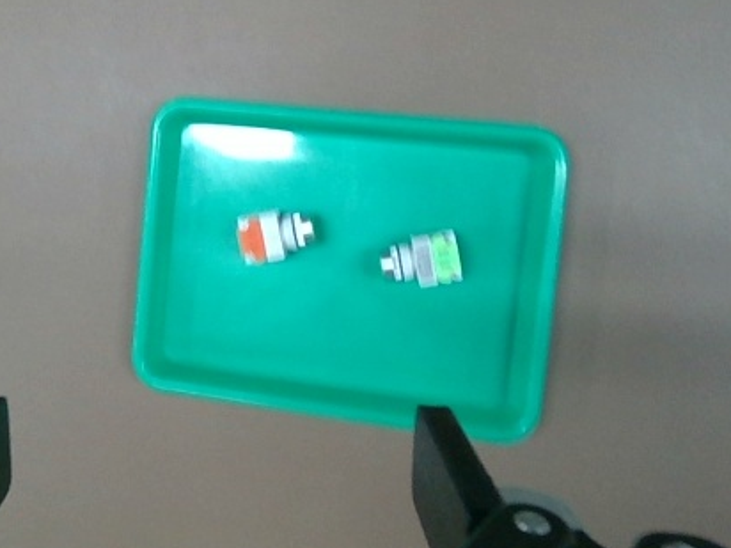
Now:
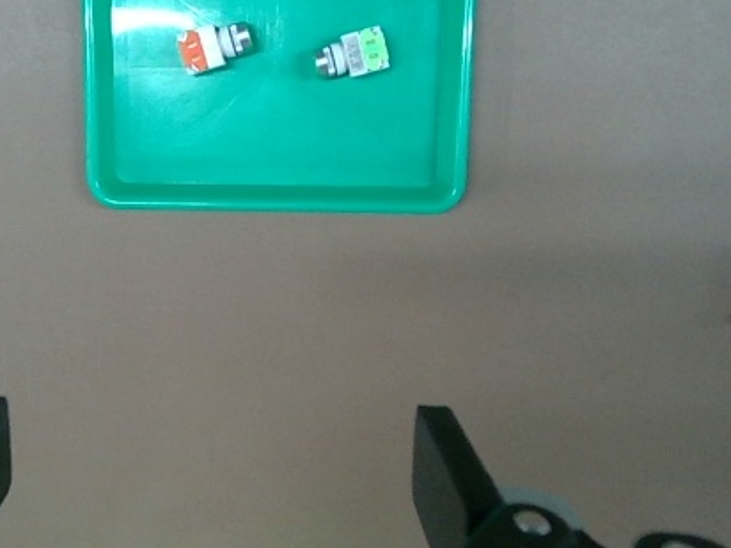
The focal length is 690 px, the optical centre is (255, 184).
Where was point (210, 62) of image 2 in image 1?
[269, 252]
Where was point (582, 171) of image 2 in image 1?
[680, 414]
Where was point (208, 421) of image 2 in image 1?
out of view
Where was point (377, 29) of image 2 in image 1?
[450, 235]
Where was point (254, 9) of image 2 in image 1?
[322, 200]
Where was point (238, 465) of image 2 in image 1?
out of view
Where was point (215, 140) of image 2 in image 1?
[268, 331]
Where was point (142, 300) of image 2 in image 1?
[175, 488]
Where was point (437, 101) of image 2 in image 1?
[513, 318]
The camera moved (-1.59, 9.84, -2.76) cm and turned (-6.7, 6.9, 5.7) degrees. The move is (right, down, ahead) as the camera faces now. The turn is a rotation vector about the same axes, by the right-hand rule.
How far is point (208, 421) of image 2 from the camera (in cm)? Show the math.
In image 1: out of view, so can't triangulate
Depth ≈ 67.5 cm
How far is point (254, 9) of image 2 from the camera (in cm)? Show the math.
In image 1: (322, 200)
Lens distortion: small
Without the rotation = (322, 200) rotated by (6.7, -6.9, -5.7) degrees = (236, 117)
Shift in y = 117 - 9 = 108 px
Pixels from centre = 117 - 184 = -67 px
Depth = (focal length · move down - pixels from centre · move ahead) / shift = (690 · 9.84 - (-67) · (-2.76)) / 108 = (6789.6 - 184.92) / 108 = 6604.68 / 108 = 61.2 cm
